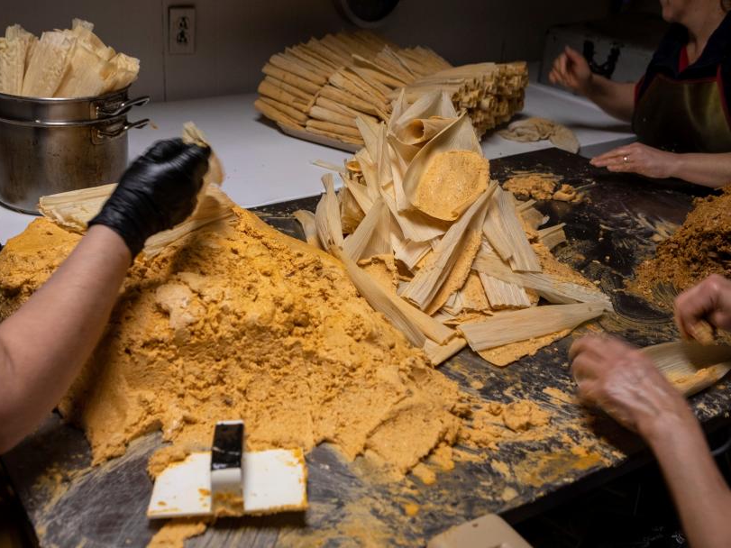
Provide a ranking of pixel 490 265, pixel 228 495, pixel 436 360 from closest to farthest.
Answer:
1. pixel 228 495
2. pixel 436 360
3. pixel 490 265

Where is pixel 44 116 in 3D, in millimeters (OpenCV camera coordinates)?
(-1010, -495, 2152)

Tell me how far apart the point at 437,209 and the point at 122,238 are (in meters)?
1.08

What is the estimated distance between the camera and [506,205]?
2190 millimetres

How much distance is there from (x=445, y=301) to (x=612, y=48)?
2.73 m

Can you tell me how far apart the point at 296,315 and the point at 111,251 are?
1.38ft

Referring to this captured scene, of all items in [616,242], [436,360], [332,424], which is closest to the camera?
[332,424]

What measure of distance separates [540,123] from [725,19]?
0.99m

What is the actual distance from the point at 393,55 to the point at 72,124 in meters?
1.74

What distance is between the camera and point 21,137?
2.20 m

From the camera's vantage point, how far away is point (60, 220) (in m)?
1.72

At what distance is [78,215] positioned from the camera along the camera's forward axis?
172cm

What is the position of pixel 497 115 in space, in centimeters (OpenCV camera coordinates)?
(67, -80, 351)

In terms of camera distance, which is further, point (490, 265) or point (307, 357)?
point (490, 265)

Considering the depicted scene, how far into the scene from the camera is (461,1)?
4.36 metres

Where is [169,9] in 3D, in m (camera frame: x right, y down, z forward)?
(-0.94, -1.26, 3.28)

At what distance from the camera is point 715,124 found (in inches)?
118

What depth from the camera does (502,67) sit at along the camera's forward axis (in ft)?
11.0

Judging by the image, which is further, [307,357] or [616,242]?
[616,242]

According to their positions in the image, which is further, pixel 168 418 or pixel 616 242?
pixel 616 242

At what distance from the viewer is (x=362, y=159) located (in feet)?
7.74

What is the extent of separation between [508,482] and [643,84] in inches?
104

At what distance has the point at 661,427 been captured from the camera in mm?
1351
